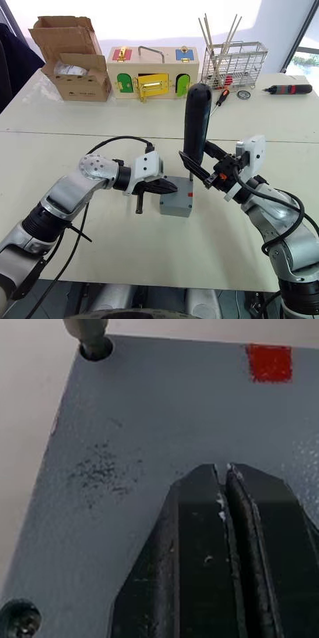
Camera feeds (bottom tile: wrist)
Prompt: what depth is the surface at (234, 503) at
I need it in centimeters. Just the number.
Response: 9.2

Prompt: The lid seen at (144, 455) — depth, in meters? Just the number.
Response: 0.109

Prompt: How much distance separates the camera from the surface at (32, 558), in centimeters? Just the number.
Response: 10.0

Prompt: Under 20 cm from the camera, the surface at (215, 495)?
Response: Yes

